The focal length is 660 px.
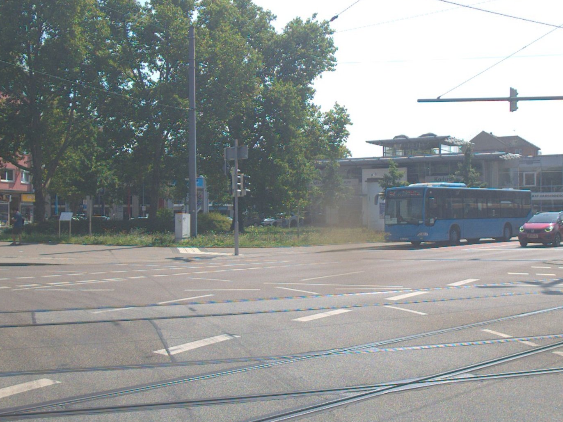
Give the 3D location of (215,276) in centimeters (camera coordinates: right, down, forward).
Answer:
(-158, 149, 1581)

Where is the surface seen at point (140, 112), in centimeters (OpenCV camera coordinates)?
(-940, -625, 4386)

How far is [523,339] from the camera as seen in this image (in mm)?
8140

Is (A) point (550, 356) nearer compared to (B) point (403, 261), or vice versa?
(A) point (550, 356)

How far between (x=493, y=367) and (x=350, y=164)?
72226 millimetres

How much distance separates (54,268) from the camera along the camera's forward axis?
61.5ft

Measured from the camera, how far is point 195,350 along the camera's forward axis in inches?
294

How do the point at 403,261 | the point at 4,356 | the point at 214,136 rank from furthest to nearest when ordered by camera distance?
1. the point at 214,136
2. the point at 403,261
3. the point at 4,356

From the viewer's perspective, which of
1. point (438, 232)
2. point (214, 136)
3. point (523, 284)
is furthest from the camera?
point (214, 136)

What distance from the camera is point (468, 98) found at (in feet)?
89.2

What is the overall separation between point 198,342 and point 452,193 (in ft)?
91.4

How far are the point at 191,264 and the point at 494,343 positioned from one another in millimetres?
14210

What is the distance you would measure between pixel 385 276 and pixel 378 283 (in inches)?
52.6

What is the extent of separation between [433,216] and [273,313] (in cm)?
2339

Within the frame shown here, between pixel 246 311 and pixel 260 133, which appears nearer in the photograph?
pixel 246 311

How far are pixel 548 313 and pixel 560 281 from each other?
5.17m

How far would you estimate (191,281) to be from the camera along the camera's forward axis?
48.4 ft

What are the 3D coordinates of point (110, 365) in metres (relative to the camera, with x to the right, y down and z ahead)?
(-1.76, 1.52, 6.83)

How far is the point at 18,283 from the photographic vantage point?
1438 centimetres

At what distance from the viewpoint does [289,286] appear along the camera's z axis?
540 inches

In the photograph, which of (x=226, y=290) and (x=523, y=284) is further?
(x=523, y=284)

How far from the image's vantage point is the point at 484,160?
7087 cm

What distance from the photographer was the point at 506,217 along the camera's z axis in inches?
1481
